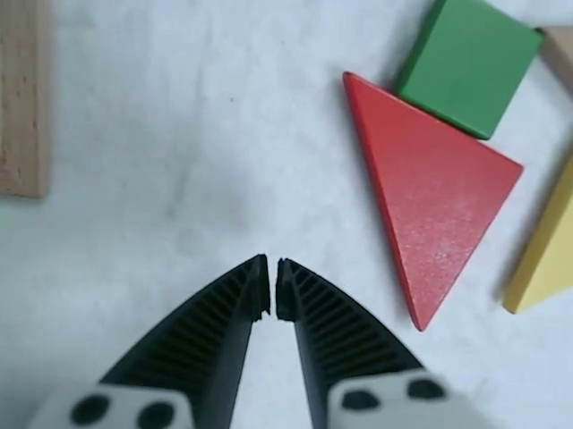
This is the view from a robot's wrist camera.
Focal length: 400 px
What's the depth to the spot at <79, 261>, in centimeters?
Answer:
14.2
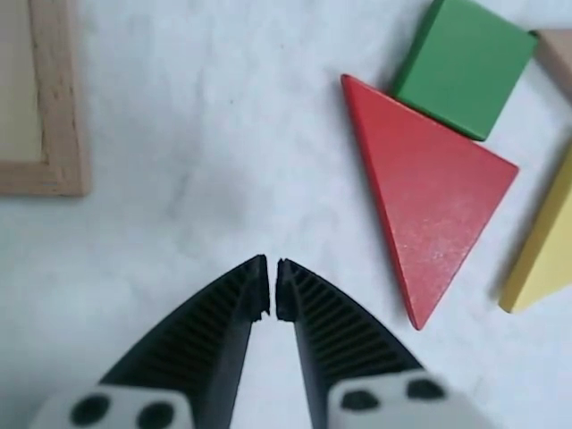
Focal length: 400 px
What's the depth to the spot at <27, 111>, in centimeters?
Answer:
12.9
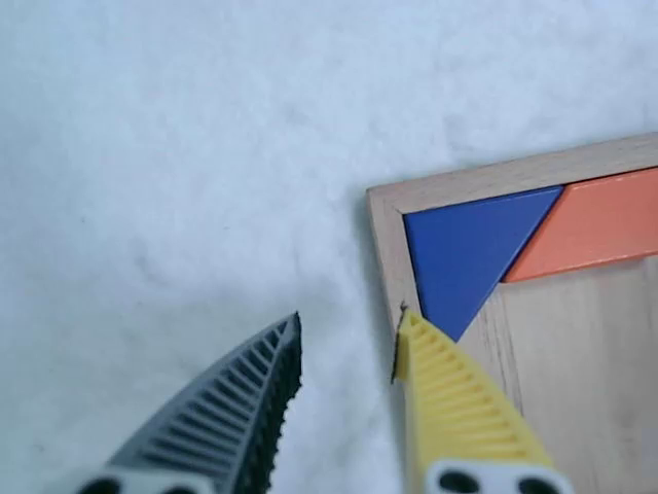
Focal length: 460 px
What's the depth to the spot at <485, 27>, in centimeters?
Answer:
14.9
